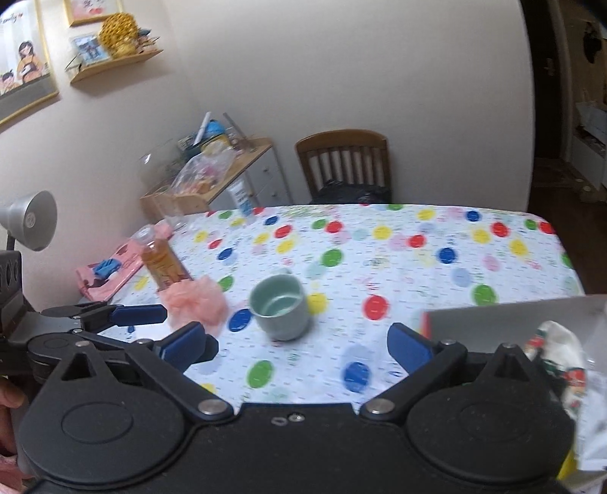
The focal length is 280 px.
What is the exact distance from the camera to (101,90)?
0.750 metres

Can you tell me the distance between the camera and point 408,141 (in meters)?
1.103

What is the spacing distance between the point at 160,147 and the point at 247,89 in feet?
1.677

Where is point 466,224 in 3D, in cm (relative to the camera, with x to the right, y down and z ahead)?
(35.2, -7.4, 51.4)

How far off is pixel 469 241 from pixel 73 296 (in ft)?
3.761

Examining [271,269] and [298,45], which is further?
[298,45]

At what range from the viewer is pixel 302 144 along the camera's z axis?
4.066 ft

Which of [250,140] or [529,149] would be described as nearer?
[529,149]

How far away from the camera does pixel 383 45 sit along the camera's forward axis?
2.810ft

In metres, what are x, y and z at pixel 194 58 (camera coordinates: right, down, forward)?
(-0.526, -1.012, 1.094)

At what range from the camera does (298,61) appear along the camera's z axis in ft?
3.311

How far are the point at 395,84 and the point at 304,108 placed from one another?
42.5 cm

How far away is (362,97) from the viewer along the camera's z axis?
1.045 m

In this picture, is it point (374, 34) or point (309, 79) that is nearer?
point (374, 34)

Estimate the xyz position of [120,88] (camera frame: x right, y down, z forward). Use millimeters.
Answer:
(-729, -699, 828)

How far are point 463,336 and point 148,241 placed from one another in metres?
0.516

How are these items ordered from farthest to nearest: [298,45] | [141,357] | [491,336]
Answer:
[298,45], [491,336], [141,357]

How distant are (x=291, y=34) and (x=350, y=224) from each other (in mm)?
943

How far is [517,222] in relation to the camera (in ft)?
1.540

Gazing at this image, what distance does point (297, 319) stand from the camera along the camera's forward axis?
394mm

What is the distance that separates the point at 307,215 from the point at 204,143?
27.29 inches

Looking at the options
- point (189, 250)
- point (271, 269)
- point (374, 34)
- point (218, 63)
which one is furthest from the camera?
point (218, 63)

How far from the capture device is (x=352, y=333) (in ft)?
1.330
